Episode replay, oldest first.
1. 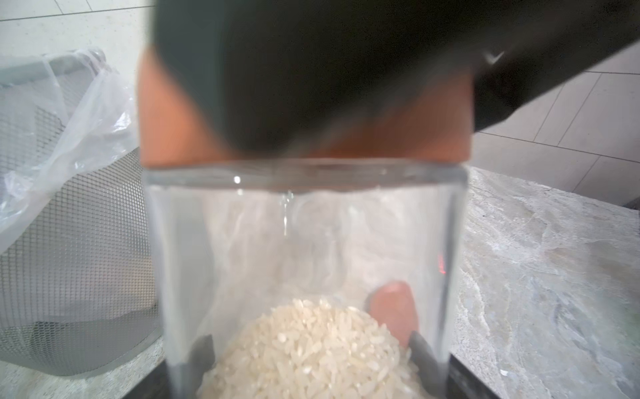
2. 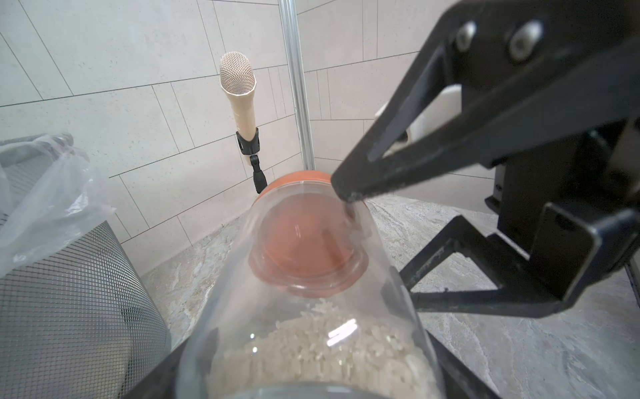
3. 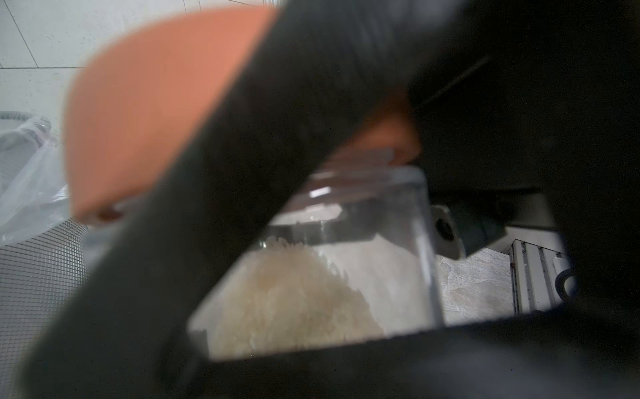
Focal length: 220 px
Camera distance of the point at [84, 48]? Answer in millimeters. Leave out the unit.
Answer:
394
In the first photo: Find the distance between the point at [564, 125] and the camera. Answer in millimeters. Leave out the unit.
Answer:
438
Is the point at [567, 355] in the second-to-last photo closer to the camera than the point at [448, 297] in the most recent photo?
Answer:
yes
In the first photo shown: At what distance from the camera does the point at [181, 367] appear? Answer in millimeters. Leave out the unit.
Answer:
71
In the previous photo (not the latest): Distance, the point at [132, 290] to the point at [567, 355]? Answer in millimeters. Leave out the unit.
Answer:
507
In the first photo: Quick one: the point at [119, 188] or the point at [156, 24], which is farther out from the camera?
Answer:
point at [119, 188]
